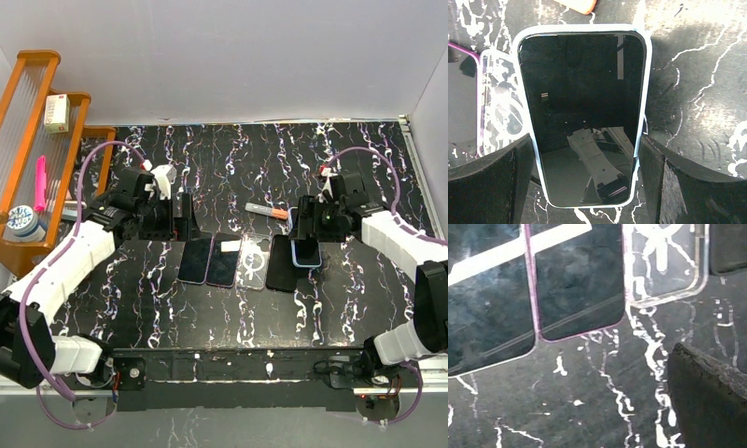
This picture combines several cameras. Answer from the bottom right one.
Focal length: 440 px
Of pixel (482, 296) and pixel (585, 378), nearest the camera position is pixel (482, 296).
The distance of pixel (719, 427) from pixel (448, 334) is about 18.8 cm.
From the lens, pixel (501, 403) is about 29.7 cm away.
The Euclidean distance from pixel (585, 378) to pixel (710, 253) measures 14.0 cm.
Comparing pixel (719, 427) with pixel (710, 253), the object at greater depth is pixel (710, 253).
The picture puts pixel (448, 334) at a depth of 25.6 cm.
